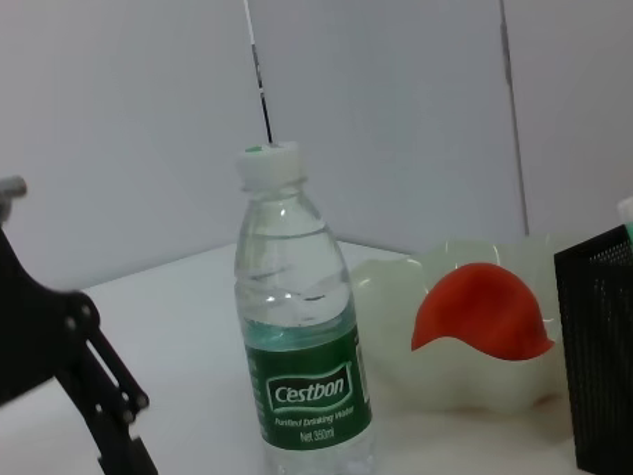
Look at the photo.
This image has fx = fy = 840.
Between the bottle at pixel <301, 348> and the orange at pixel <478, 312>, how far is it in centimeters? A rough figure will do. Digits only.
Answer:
14
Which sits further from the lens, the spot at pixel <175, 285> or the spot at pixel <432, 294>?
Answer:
spot at pixel <175, 285>
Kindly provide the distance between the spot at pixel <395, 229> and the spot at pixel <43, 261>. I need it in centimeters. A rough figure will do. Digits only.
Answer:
38
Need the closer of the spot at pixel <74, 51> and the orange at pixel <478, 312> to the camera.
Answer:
orange at pixel <478, 312>
